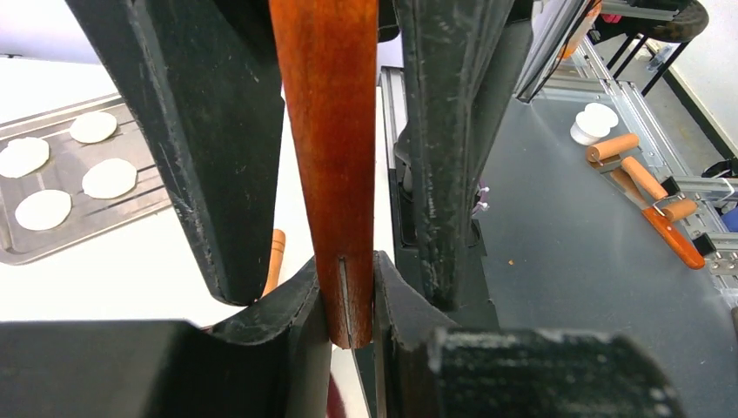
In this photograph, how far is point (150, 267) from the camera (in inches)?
19.15

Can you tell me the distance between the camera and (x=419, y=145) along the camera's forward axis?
0.06 m

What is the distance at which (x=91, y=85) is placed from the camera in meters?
0.64

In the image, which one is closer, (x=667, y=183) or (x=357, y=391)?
(x=357, y=391)

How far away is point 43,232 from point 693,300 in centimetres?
92.5

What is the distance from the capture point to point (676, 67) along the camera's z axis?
84.49 inches

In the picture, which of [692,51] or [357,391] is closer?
[357,391]

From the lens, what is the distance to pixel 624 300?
1.793ft

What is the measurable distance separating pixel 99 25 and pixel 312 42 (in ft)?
0.13

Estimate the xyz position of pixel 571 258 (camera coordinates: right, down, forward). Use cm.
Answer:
(31.4, 6.8, 57.4)

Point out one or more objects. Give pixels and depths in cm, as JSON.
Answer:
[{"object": "metal tray", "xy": [112, 214], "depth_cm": 51.8}]

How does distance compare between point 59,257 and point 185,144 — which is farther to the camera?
point 59,257

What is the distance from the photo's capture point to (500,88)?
0.09 meters

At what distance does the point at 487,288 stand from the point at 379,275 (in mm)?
458

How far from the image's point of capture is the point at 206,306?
468mm

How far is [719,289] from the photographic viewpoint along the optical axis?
574 millimetres

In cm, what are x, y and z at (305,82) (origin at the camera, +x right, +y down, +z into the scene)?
(-1.0, -2.1, 6.1)

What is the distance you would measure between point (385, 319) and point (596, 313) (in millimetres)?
563
